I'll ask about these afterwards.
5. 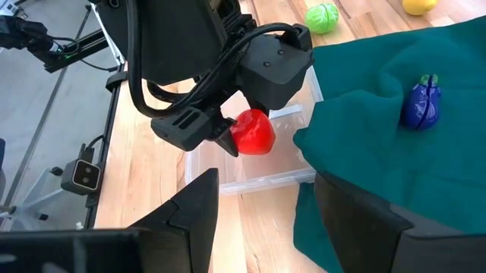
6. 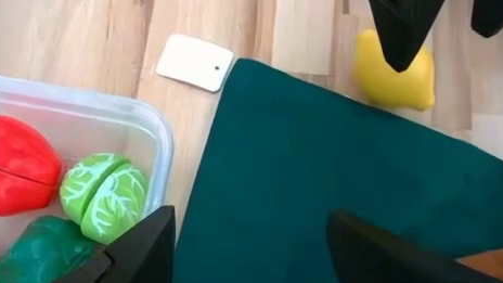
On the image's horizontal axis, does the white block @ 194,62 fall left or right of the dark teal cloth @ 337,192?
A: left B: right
A

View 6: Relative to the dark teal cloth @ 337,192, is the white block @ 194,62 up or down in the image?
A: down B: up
B

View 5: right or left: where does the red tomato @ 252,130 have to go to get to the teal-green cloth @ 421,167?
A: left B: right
B

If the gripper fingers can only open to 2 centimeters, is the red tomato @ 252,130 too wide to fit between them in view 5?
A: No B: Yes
B

